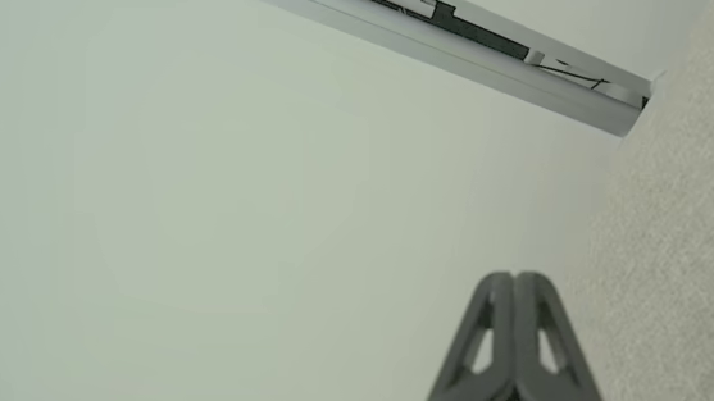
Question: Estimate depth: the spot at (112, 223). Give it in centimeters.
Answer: 86.6 centimeters

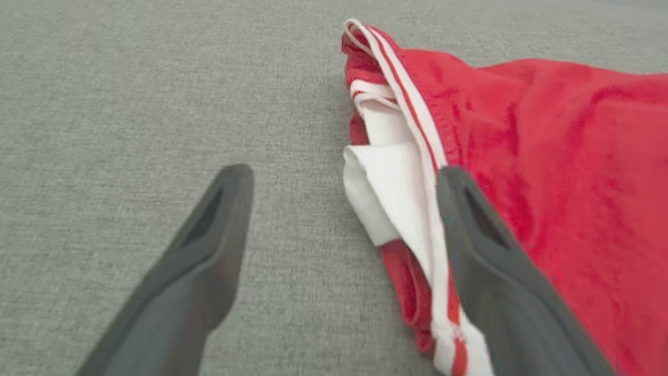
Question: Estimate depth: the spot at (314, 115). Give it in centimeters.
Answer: 23.1 centimeters

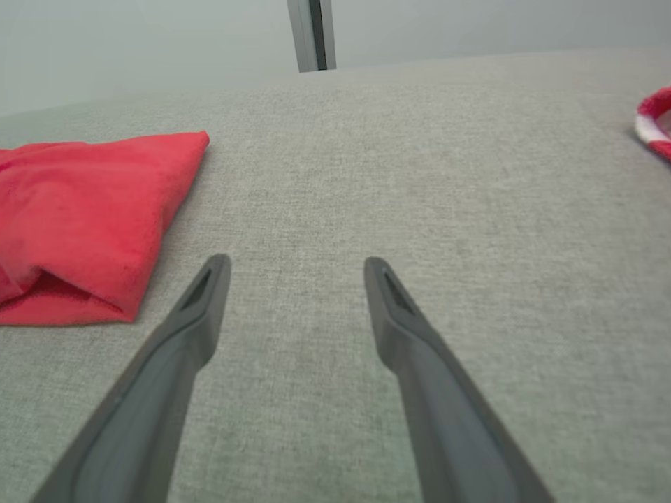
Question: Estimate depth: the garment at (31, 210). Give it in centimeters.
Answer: 14.6 centimeters

